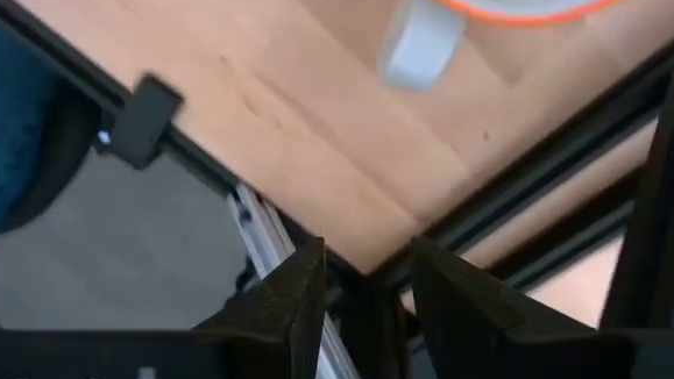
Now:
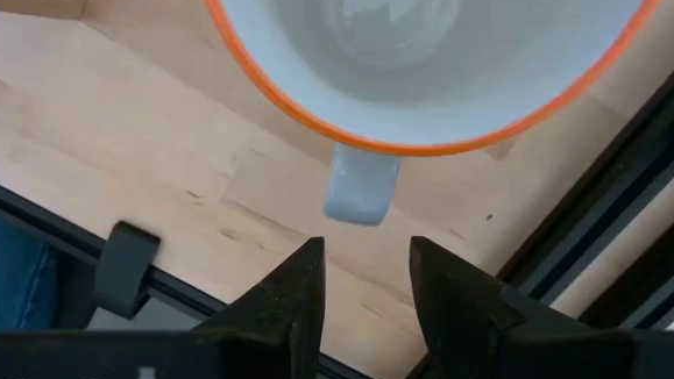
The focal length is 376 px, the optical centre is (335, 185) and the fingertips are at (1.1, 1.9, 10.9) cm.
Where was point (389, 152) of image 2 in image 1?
[461, 15]
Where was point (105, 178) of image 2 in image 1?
[138, 25]
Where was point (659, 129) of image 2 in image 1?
[643, 87]
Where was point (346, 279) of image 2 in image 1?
[340, 163]
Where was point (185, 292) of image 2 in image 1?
[199, 156]
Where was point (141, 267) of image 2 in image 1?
[160, 123]
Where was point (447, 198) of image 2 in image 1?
[455, 111]
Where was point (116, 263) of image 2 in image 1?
[137, 116]
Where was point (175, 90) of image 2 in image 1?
out of view
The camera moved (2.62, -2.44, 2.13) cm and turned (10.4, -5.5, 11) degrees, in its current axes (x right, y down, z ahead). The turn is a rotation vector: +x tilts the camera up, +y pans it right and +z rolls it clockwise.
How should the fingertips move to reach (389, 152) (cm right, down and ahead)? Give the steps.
In image 1: (461, 15)
Lens distortion: small
Without the rotation = (461, 15) rotated by (-10.4, 5.5, -11) degrees = (465, 64)
Shift in y = 64 - 152 = -88 px
Pixels from centre = 64 - 185 = -121 px
Depth = (focal length × move down - pixels from centre × move ahead) / shift = (376 × (-2.44) - (-121) × 2.13) / (-88) = (-917.44 - (-257.73)) / (-88) = -659.71 / (-88) = 7.5 cm
Right of the camera = (x - centre x) × depth / focal length = (389 - 335) × 7.5 / 376 = 1.1 cm
Down from the camera = (y - centre y) × depth / focal length = (152 - 185) × 7.5 / 376 = -0.7 cm
From the fingertips = (right, down, depth) - fingertips = (1.1, -0.7, 7.5) - (1.1, 1.9, 10.9) = (0.0, -2.6, -3.4) cm
If I closed now, would that point be between the fingertips? no
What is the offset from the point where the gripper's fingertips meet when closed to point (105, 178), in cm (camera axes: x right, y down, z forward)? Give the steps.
In image 1: (138, 25)
Lens distortion: small
Without the rotation = (138, 25) rotated by (-10.4, 5.5, -11) degrees = (172, 138)
Shift in x = 172 - 105 = 67 px
Pixels from centre = 172 - 335 = -163 px
Depth = (focal length × move right - pixels from centre × move ahead) / shift = (376 × 2.62 - (-163) × 2.13) / 67 = (985.12 - (-347.19)) / 67 = 1332.31 / 67 = 19.9 cm
Right of the camera = (x - centre x) × depth / focal length = (105 - 335) × 19.9 / 376 = -12.2 cm
Down from the camera = (y - centre y) × depth / focal length = (178 - 185) × 19.9 / 376 = -0.4 cm
From the fingertips = (right, down, depth) - fingertips = (-12.2, -0.4, 19.9) - (1.1, 1.9, 10.9) = (-13.3, -2.3, 9.0) cm
If I closed now, would that point be between the fingertips? no
